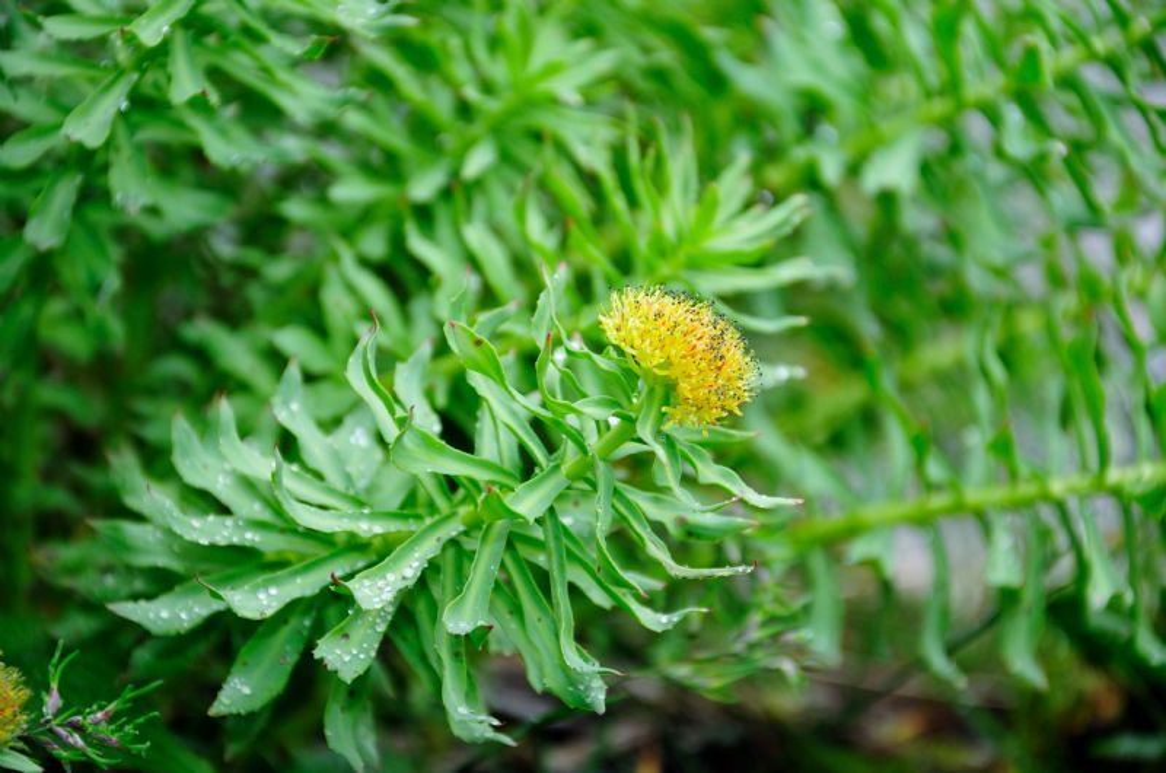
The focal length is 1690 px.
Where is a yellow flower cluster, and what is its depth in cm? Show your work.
Position in the image: (684, 350)
Edges: (615, 292), (744, 403)
Size in pixels = √((744 - 615)² + (403 - 292)²) = 170 px
True size ≈ 2.9 cm
Depth = focal length × true size / size in pixels = 1690 × 2.9 / 170 = 28.8 cm
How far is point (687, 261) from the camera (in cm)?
36.4
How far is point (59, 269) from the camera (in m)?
0.377
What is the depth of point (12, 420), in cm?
40.9
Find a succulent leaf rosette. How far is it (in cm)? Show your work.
Position in the image: (455, 511)
Edges: (117, 610), (746, 394)
Size in pixels = √((746 - 117)² + (610 - 394)²) = 665 px
True size ≈ 12.3 cm
Depth = focal length × true size / size in pixels = 1690 × 12.3 / 665 = 31.3 cm
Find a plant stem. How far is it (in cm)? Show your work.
Position in the image: (601, 449)
Edges: (566, 476), (634, 425)
Size in pixels = √((634 - 566)² + (476 - 425)²) = 85 px
True size ≈ 1.5 cm
Depth = focal length × true size / size in pixels = 1690 × 1.5 / 85 = 29.8 cm
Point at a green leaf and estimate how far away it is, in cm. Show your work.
Position in the image: (458, 670)
Edges: (446, 552), (474, 741)
Size in pixels = √((474 - 446)² + (741 - 552)²) = 191 px
True size ≈ 3.4 cm
Depth = focal length × true size / size in pixels = 1690 × 3.4 / 191 = 30.1 cm
